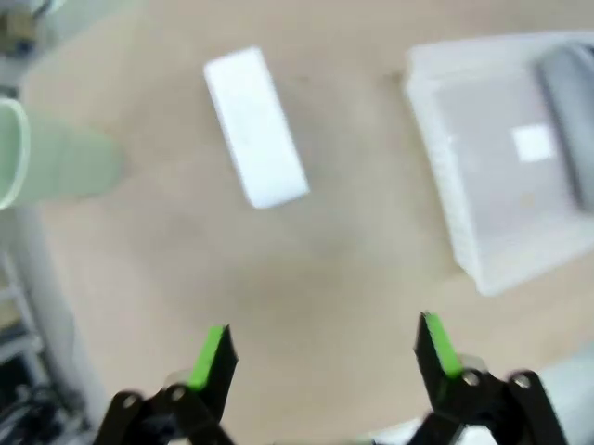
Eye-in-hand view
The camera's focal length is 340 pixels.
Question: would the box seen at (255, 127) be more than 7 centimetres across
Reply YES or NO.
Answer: NO

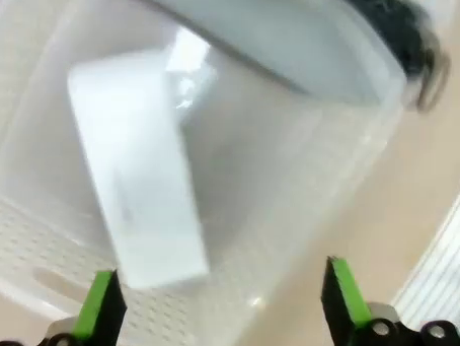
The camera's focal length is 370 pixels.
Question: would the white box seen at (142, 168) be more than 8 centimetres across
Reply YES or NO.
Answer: NO

